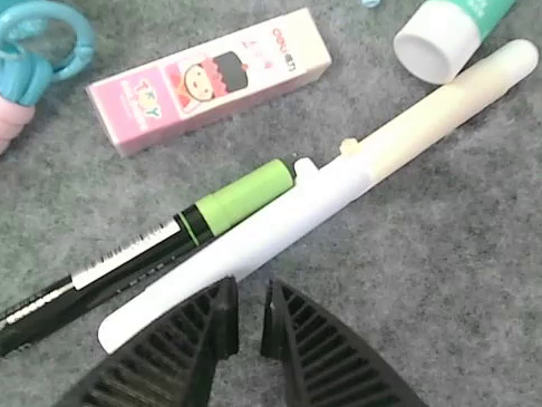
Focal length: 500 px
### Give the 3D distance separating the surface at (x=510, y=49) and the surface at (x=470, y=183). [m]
0.040

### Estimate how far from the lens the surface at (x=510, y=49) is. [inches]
5.7

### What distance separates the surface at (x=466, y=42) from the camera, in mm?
135

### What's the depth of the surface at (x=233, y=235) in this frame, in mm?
128

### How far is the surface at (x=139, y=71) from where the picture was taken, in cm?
12.5

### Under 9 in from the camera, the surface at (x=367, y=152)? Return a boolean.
True

